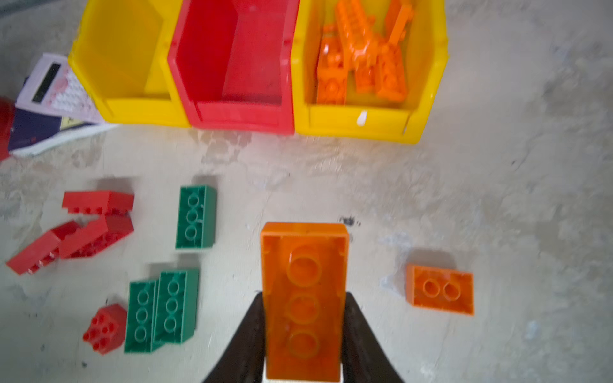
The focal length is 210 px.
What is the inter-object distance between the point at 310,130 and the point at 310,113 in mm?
15

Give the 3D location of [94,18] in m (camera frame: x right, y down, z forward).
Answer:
(-0.230, -0.176, 0.237)

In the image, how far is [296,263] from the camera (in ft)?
0.25

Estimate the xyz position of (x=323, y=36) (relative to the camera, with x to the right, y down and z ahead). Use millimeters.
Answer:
(23, -160, 243)

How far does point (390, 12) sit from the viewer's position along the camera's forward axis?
0.23 meters

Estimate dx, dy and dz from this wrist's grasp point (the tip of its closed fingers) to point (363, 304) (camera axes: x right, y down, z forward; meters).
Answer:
(0.060, 0.055, 0.116)

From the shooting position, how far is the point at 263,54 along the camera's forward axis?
27.8 centimetres

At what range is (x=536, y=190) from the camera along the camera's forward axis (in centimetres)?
20.4

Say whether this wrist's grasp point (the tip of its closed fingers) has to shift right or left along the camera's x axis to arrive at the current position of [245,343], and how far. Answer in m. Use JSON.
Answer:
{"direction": "left", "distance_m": 0.017}

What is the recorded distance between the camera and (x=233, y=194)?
25.3 centimetres

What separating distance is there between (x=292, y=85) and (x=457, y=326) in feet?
0.83

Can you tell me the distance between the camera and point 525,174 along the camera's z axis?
8.20 inches

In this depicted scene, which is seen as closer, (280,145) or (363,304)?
(363,304)

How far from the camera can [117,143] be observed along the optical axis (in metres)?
0.29

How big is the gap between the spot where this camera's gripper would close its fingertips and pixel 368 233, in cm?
14.4

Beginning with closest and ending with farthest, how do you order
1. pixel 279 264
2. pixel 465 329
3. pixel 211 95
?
pixel 279 264
pixel 465 329
pixel 211 95

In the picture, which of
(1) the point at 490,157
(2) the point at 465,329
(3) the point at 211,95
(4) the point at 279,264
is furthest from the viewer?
(3) the point at 211,95

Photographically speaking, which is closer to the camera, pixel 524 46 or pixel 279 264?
pixel 279 264

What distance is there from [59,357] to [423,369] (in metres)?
0.40

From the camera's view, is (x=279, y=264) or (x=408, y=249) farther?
(x=408, y=249)

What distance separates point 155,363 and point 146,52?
0.36 meters

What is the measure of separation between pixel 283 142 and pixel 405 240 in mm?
166

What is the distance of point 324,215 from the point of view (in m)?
0.23

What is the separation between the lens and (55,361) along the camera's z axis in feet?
0.82

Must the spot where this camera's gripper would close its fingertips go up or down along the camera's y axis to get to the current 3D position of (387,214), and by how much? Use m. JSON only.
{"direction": "up", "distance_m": 0.026}

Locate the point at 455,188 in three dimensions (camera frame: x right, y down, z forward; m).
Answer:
(0.153, 0.000, 0.216)

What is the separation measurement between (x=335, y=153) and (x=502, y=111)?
6.91 inches
